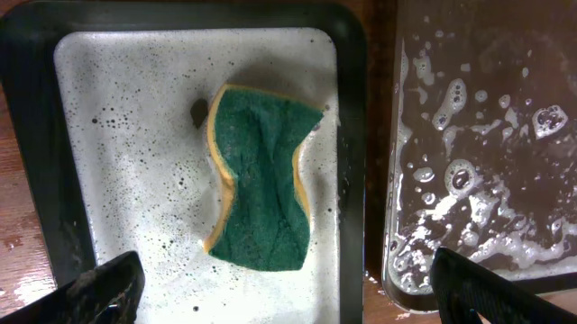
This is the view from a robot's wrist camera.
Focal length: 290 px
Shift the hand to face the tray near <39, 22>: how much over and up or down? A rough figure will do.
13 cm to the left, 7 cm up
I'm aiming for the sponge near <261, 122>: left or right from here?
Left
Along the tool's pointing axis, how far past the tip is the tray near <39, 22>? A rough figure will do.
10 cm
Point the gripper at the sponge: going by the camera picture, up or down?
Up
How far from the camera would you say the sponge is? A rough figure will do.
18 cm
